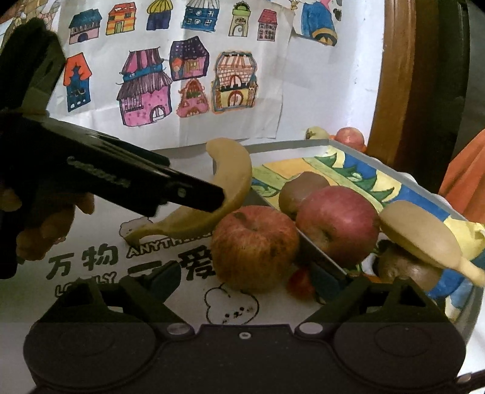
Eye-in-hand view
Q1. If the banana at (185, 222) tows the kiwi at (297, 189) behind it, which way is the pair heading in the image, right or left?
A1. left

Q2. Is the list [the kiwi, the banana] already sorted by image x from largest to smallest, with x growing rightward?
A2. yes

Q3. Which direction should the red apple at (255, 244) be pushed, away from the camera or toward the camera, so it ends up the same distance from the lens as the kiwi?
A3. away from the camera

Q4. Suppose you skip the red apple except when it is farther from the camera than the kiwi. Do you skip the red apple?
A4. yes

